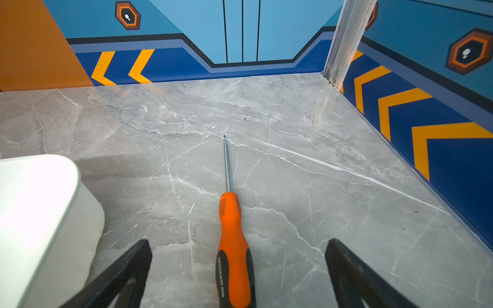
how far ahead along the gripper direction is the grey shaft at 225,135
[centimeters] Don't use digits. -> Nineteen centimetres
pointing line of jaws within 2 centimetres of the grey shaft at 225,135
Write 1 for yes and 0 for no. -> 0
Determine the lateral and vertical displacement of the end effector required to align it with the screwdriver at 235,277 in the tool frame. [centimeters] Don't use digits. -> Left by one centimetre; down by four centimetres
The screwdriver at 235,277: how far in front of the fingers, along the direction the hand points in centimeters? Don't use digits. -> One centimetre
